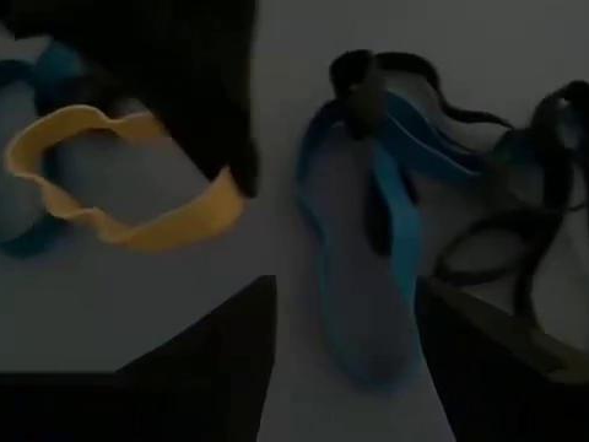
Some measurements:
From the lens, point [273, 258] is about 20.3 centimetres away.
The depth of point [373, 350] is 17.6 centimetres.
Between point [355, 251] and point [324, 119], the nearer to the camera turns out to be point [355, 251].
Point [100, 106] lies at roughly 25.8 centimetres from the camera.
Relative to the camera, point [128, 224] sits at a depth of 22.2 centimetres.
